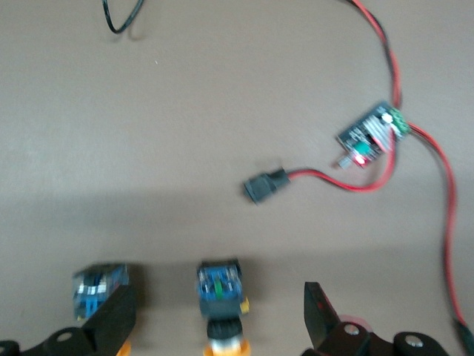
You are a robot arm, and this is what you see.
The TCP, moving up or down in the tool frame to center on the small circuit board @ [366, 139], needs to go 9.1 cm up.
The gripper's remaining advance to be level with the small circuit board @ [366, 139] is 8.3 cm.
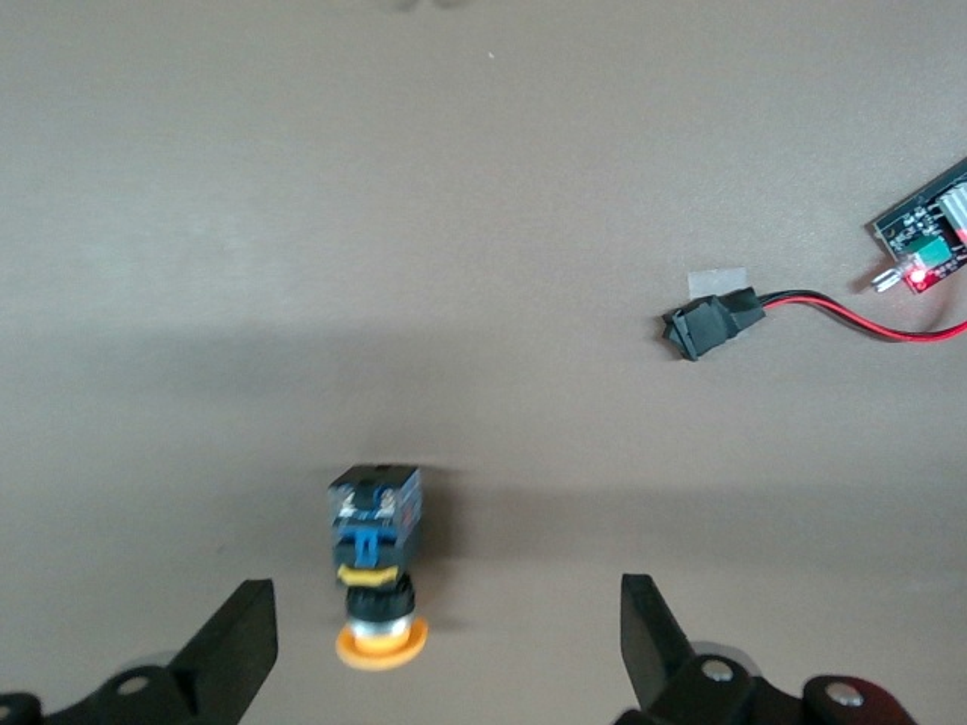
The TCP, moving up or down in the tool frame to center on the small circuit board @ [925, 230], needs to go 11.1 cm up.
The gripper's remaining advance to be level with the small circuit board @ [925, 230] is 7.6 cm.
